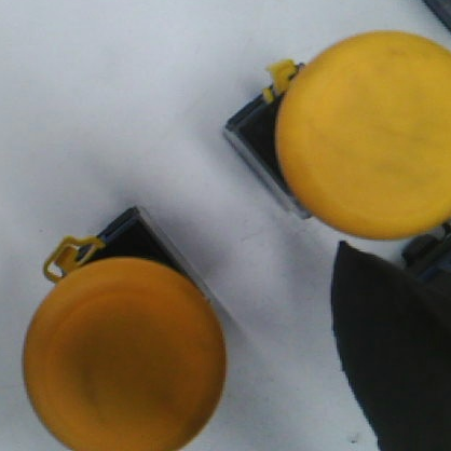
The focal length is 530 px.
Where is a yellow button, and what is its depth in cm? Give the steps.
Pixel: (383, 133)
Edge pixels: (383, 31), (383, 237)
Size in pixels = 237 - 31 = 206 px
Real size: about 3.7 cm
Depth = focal length * real size / size in pixels = 530 * 3.7 / 206 = 9.5 cm
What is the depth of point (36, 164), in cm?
16.9
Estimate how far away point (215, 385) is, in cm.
9.7
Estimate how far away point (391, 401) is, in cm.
8.5
